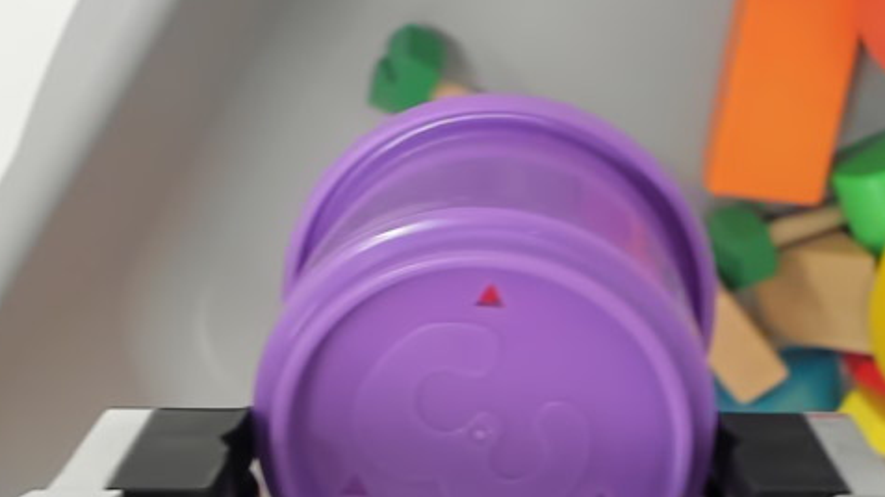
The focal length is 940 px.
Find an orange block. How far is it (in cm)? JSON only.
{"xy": [793, 38], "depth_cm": 36.3}
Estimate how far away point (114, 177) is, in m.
0.314
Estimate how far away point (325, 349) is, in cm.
10.5
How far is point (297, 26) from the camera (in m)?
0.370
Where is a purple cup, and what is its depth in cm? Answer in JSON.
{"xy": [488, 414], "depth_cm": 10.8}
